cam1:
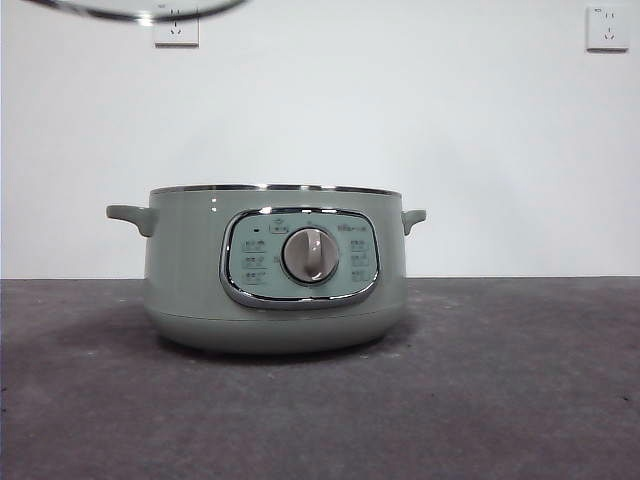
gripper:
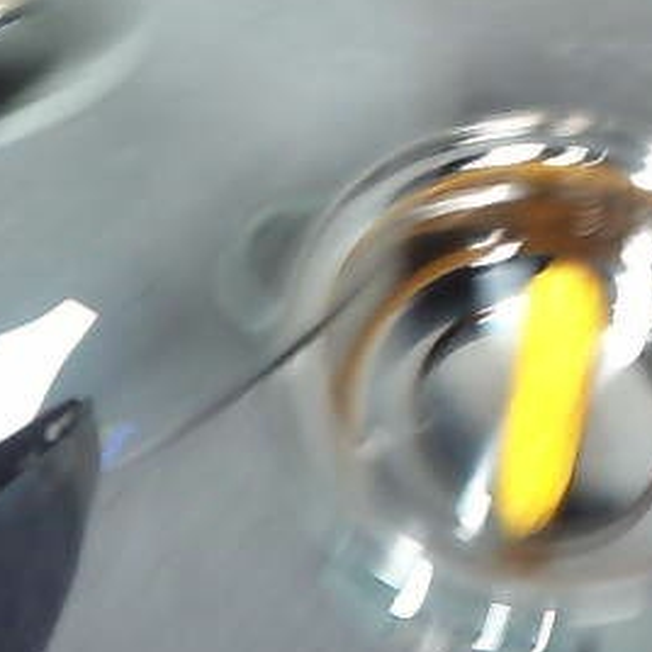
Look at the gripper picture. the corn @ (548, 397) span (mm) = 138
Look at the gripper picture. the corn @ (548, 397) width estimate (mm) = 39
